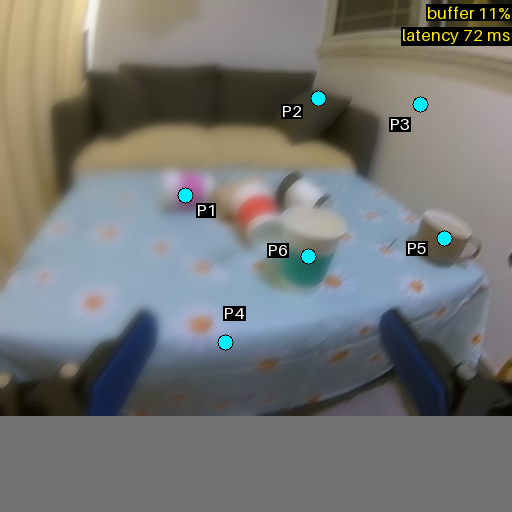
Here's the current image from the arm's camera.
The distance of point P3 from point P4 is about 40.5 inches.
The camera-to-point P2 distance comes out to 48.7 inches.
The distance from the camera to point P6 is 11.6 inches.
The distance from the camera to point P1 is 18.7 inches.
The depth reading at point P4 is 10.3 inches.
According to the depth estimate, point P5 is 15.0 inches from the camera.
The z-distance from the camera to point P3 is 33.8 inches.
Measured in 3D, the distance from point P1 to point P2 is 39.5 inches.
